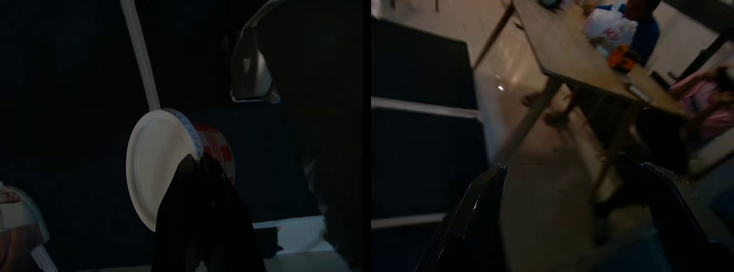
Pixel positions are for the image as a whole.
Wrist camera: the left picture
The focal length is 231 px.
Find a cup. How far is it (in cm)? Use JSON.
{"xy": [158, 165], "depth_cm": 15.5}
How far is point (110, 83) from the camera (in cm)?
49.3
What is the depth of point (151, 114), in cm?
14.0
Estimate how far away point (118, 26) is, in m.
0.45
